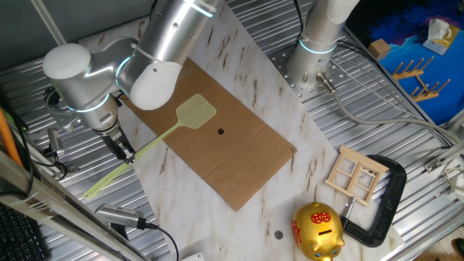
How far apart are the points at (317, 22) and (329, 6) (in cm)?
8.1
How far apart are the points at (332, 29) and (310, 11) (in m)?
0.084
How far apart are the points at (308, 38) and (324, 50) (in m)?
0.069
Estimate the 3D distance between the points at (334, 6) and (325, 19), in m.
0.068
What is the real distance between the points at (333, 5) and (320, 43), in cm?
15.9
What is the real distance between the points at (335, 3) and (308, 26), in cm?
14.0
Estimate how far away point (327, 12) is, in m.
0.930
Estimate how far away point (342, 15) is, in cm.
94.6
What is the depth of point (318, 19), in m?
0.973
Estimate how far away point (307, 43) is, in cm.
106.4
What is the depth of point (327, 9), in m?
0.921
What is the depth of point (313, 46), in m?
1.056
